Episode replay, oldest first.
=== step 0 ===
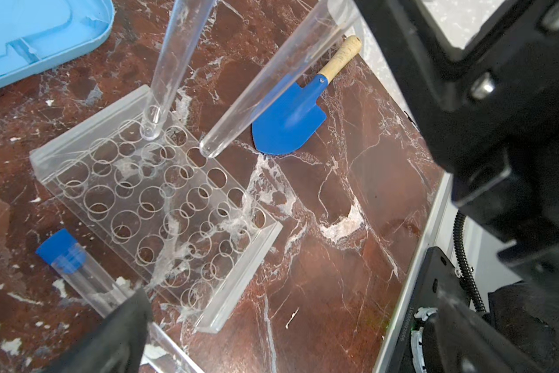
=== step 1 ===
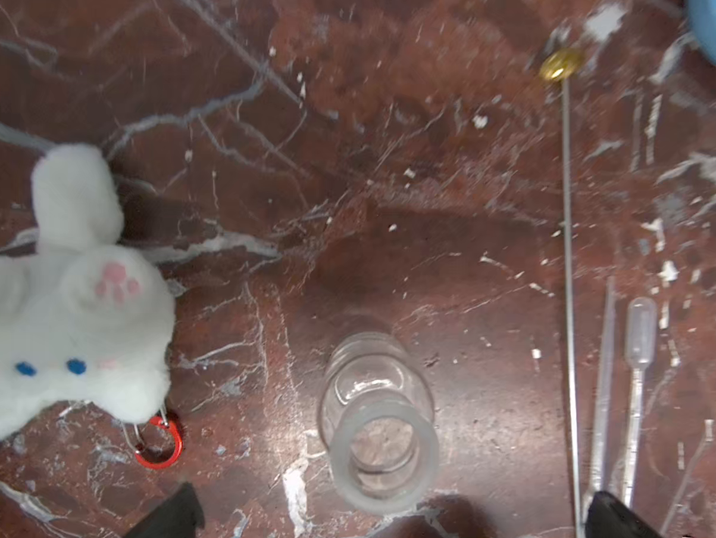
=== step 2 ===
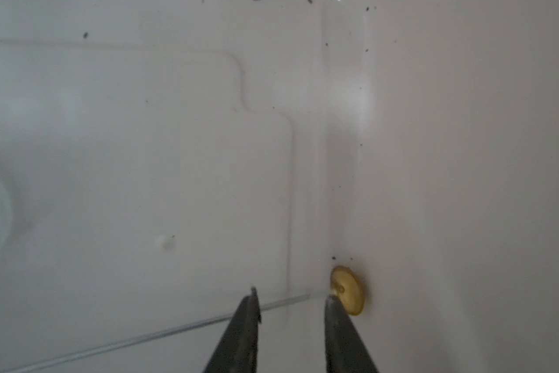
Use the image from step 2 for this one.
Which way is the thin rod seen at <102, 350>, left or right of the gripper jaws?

Left

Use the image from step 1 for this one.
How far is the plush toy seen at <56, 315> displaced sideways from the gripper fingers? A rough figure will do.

0.12 meters left

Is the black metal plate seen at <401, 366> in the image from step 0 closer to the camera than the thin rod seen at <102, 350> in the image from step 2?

Nope

